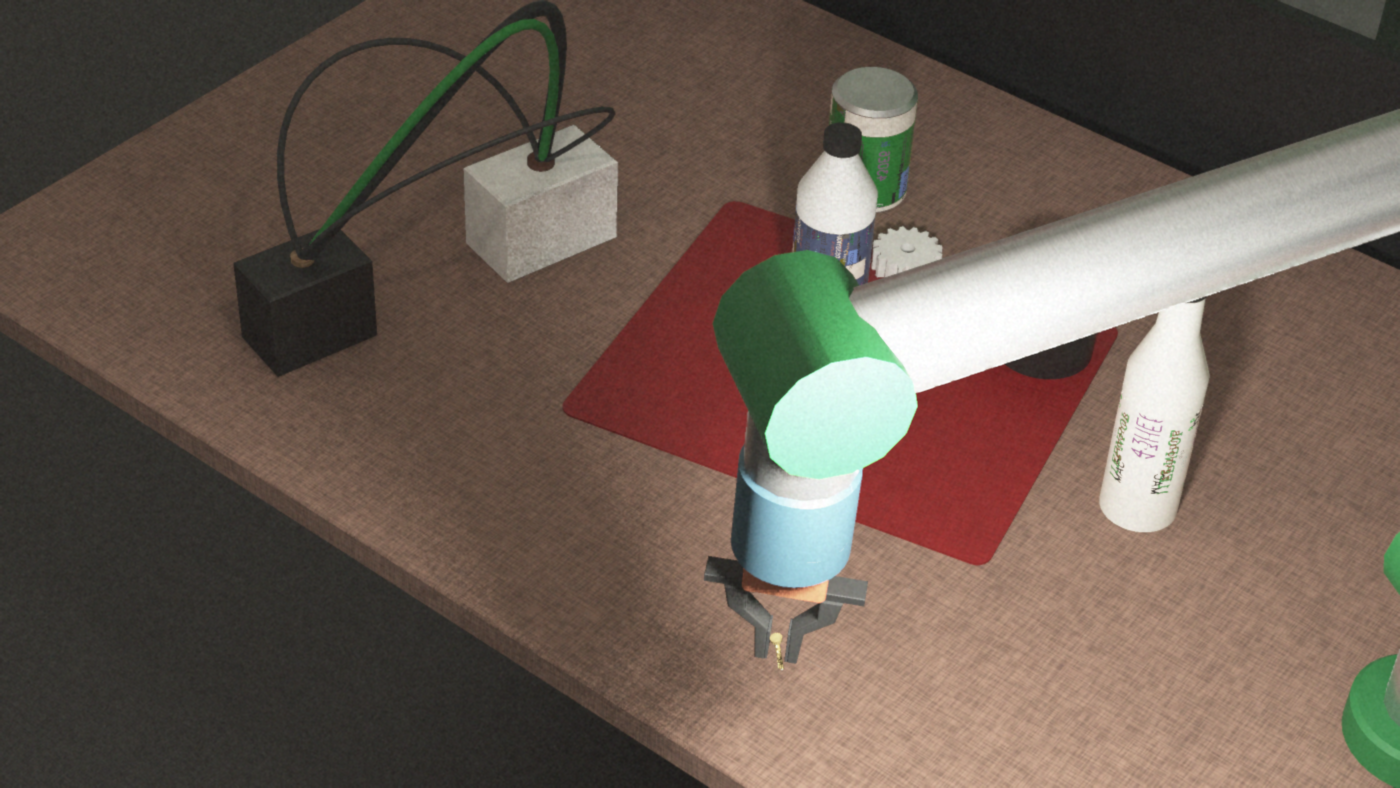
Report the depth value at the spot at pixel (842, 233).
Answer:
about 6.3 ft
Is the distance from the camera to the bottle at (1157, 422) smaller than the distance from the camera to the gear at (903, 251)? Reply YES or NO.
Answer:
YES
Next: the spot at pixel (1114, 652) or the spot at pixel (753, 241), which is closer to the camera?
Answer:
the spot at pixel (1114, 652)
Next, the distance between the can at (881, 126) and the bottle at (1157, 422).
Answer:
about 1.4 ft
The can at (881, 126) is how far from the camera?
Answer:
about 6.7 ft
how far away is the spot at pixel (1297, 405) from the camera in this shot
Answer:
about 6.4 ft
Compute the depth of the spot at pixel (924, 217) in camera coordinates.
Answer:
about 6.9 ft
